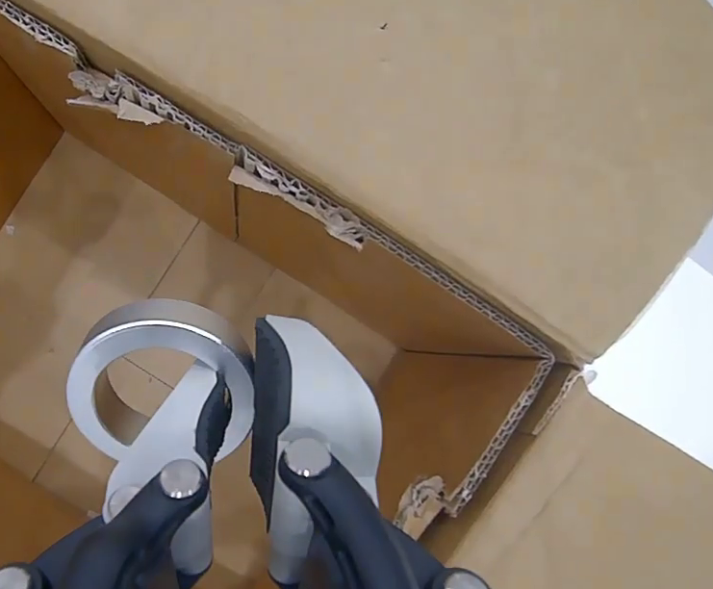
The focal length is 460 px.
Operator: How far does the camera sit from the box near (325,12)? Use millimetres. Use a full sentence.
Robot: The box near (325,12) appears at a camera distance of 167 mm.
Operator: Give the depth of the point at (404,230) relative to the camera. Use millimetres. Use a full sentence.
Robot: The image puts the point at (404,230) at a depth of 176 mm.
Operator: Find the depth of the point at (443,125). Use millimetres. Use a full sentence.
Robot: The image puts the point at (443,125) at a depth of 175 mm.
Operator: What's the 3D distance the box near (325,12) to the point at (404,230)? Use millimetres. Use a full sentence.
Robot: A straight line from the box near (325,12) to the point at (404,230) would be 81 mm long.
